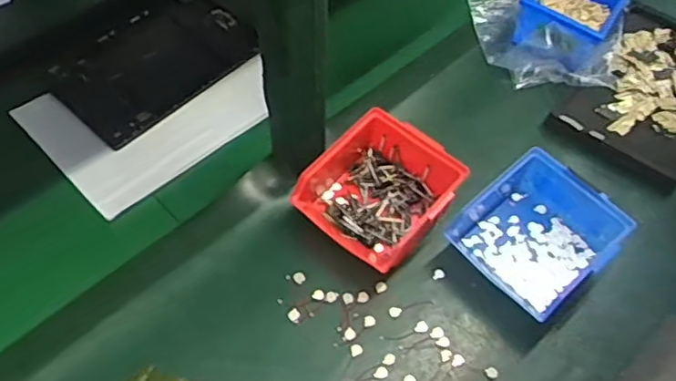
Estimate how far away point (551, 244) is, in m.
0.56
